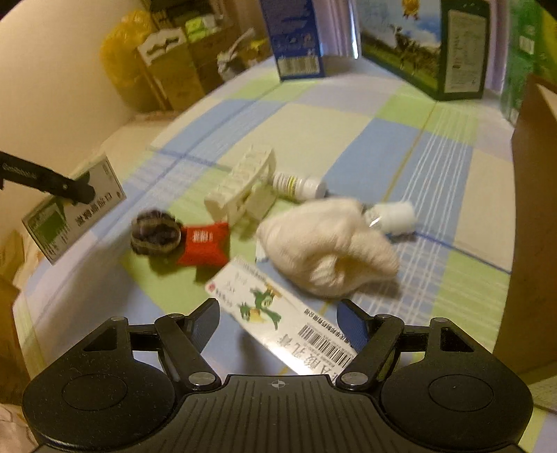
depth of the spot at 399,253 20.2 cm
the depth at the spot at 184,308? 21.2 cm
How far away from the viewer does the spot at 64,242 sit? 19.3 cm
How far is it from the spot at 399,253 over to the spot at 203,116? 40.9 cm
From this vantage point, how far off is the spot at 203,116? 43.1 cm
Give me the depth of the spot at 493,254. 17.6 cm
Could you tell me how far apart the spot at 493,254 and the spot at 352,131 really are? 22.7 cm
